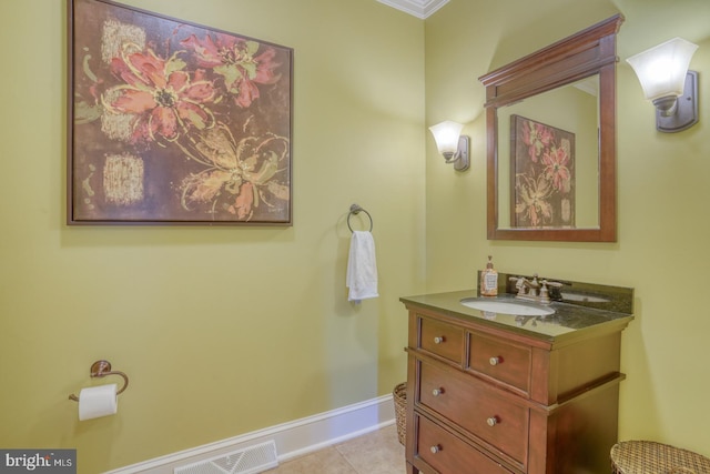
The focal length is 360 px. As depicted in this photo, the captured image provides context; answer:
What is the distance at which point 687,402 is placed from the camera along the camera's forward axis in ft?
4.26

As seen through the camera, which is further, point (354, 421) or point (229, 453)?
point (354, 421)

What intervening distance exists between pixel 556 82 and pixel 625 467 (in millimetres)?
1564

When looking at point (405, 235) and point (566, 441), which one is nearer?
point (566, 441)

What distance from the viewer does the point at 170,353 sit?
1723 mm

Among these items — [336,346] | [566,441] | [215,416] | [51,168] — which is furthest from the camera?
[336,346]

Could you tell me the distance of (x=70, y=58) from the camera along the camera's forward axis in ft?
4.91

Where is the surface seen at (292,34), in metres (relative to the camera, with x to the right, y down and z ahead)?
(-0.35, -1.12, 1.99)

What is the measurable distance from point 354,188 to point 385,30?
1.05 m

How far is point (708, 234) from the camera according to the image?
4.09 feet

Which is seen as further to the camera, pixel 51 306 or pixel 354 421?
pixel 354 421

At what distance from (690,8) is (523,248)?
3.59 ft

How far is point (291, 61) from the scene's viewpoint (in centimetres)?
196

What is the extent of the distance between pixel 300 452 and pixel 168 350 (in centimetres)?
93

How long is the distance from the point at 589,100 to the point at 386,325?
164 centimetres

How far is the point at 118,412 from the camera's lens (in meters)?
1.62

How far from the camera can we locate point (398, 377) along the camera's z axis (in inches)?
95.7

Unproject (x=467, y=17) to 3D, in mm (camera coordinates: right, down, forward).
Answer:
(673, -1312, 2135)

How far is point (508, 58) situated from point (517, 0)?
0.28 meters

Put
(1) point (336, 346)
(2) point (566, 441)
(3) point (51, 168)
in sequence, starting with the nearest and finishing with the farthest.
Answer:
(2) point (566, 441) < (3) point (51, 168) < (1) point (336, 346)

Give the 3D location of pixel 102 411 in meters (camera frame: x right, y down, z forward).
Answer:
(-1.04, 0.72, 1.47)

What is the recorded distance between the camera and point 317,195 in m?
2.07

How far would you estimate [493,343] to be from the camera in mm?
1340
